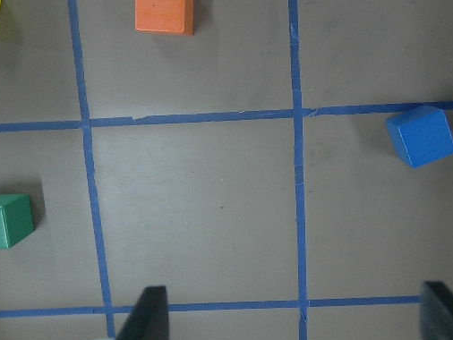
left or right from the jaws to the blue block at (421, 133) - Right
the blue block at (421, 133) ahead of fingertips along the gripper's pointing direction - 27 cm
